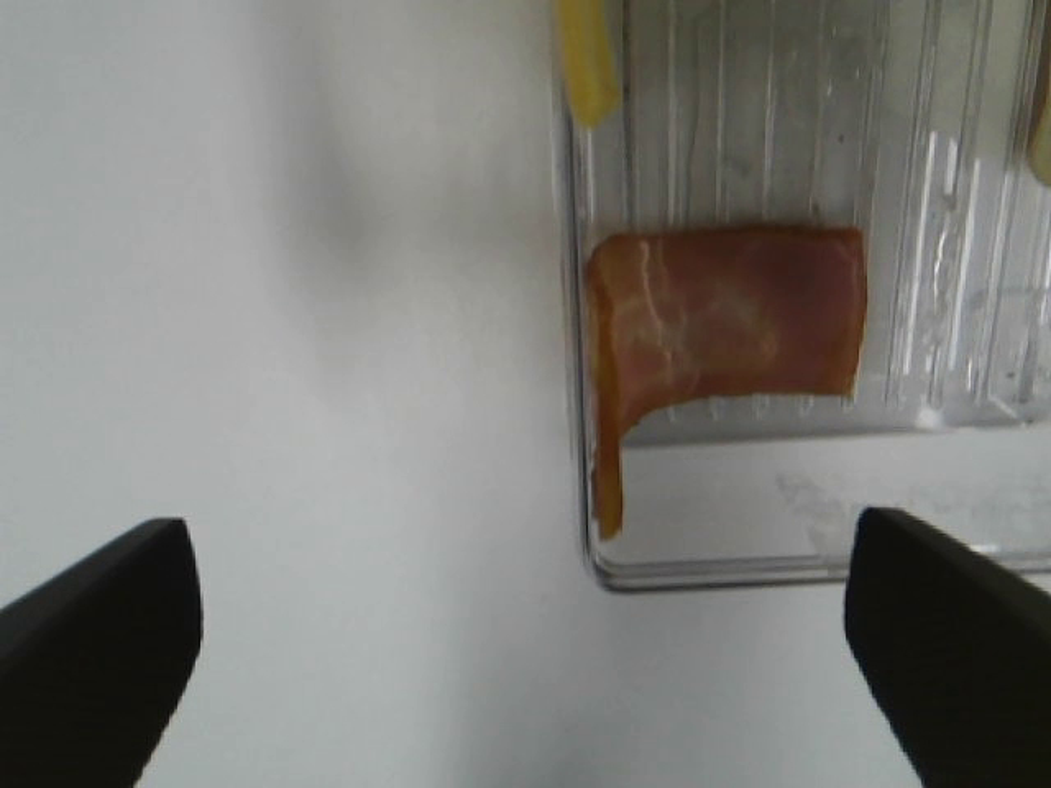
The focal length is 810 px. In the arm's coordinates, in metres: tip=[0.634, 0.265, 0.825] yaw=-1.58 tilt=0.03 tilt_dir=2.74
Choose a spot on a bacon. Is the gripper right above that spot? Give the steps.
Bacon: pixel (723, 325)
Going straight down, the gripper lands at: (522, 342)
Error right in the image ≈ 0.050 m
Error up in the image ≈ 0.007 m
Image right, in the arm's axes = (cos(yaw), sin(yaw)) = (cos(-1.58), sin(-1.58)) = (-0.009, -1.000)
Image up, in the arm's axes = (-sin(yaw), cos(yaw)) = (1.000, -0.009)
Move = error right × image right + error up × image up = 0.050 × (-0.009, -1.000) + 0.007 × (1.000, -0.009) = (0.007, -0.050) m
New position = tip + move = (0.634, 0.265) + (0.007, -0.050) = (0.641, 0.215) m
Length of the move = √(0.007² + (-0.050)²) = 0.050 m
Lined up (within 0.02 m)? 0.050 ≥ 0.02, so no
